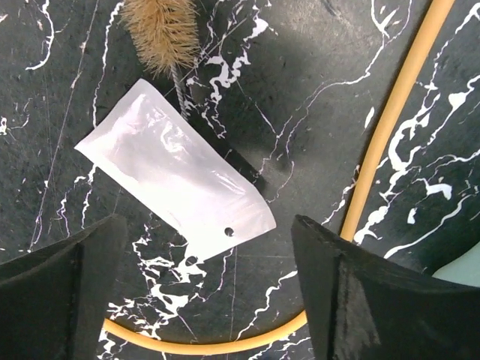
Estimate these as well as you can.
If the photo is rotated 90 degrees clockwise, which ends up farther right: the white packet @ x=145, y=146 or the tan rubber tube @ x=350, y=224?

The white packet.

In pixel coordinates, is x of the tan rubber tube minus x of the white packet @ x=145, y=146 negative or positive?

Positive.

If someone pokes the right side of the white packet @ x=145, y=146 from the camera's perspective, does it slide farther or closer with respect to the tan rubber tube?

Farther.

